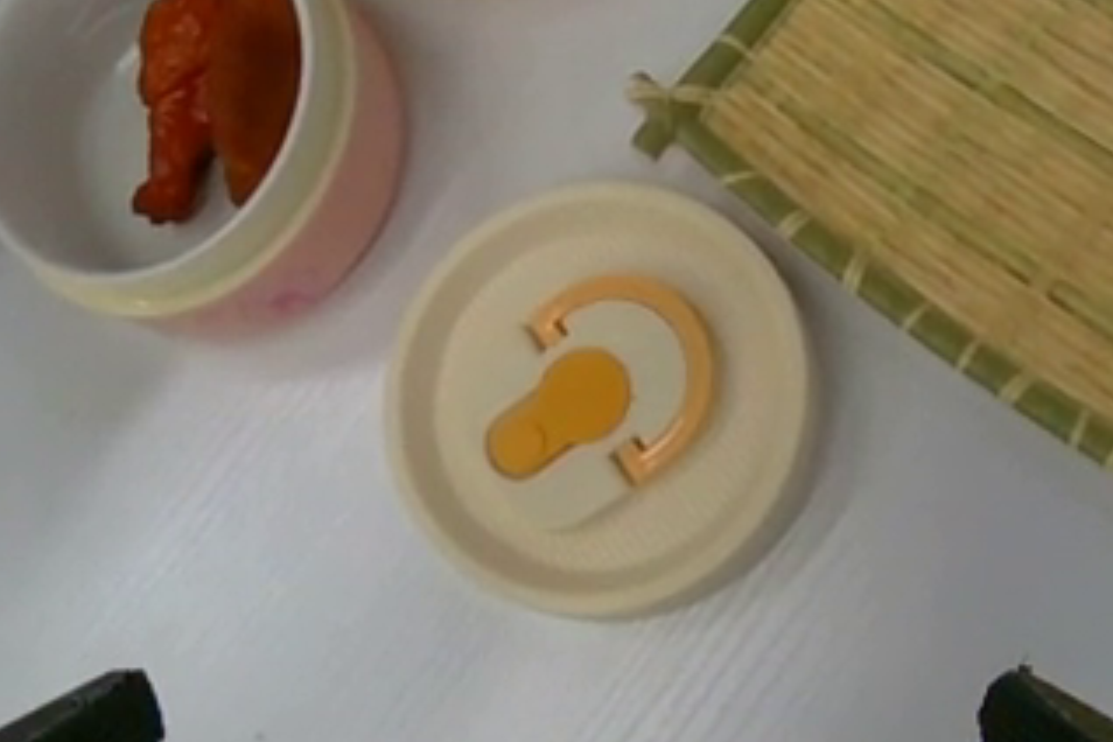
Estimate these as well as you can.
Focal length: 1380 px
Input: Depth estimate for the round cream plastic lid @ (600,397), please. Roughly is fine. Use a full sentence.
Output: The estimated depth of the round cream plastic lid @ (600,397) from the camera is 36 centimetres.
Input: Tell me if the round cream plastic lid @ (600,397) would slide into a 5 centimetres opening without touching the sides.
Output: nope
